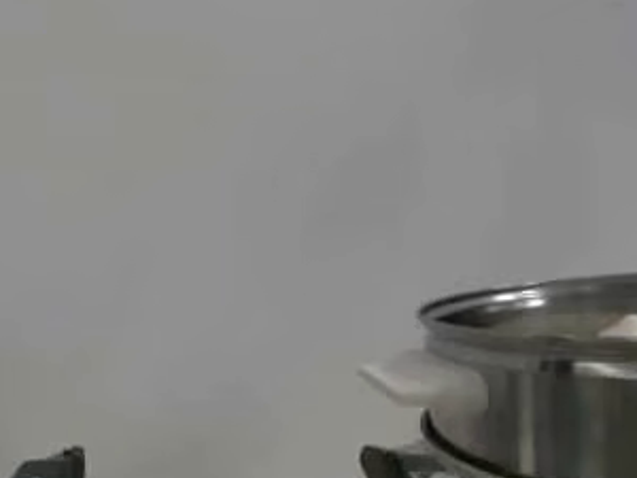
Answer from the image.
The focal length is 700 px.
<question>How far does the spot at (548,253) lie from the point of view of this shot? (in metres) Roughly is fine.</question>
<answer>0.75</answer>
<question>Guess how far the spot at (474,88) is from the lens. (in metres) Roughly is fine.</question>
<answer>0.73</answer>
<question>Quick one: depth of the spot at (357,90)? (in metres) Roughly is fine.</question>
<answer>0.72</answer>
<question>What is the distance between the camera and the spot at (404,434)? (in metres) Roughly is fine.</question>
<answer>0.73</answer>
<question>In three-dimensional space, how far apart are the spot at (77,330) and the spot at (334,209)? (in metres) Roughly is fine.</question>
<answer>0.29</answer>
